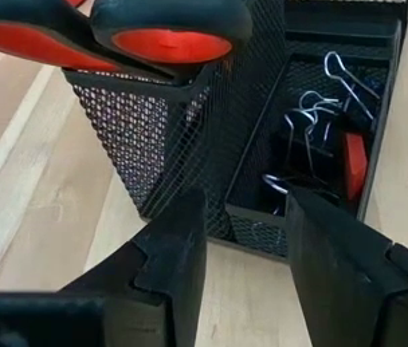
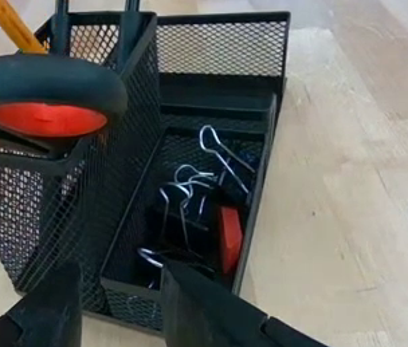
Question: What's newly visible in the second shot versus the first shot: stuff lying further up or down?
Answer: Up.

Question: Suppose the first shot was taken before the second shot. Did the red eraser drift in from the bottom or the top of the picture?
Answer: The top.

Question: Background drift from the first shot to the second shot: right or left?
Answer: Left.

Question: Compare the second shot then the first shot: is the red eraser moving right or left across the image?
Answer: Right.

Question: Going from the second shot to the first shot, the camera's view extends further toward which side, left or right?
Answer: Left.

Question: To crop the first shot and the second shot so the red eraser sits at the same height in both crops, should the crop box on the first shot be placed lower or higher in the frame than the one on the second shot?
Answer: Higher.

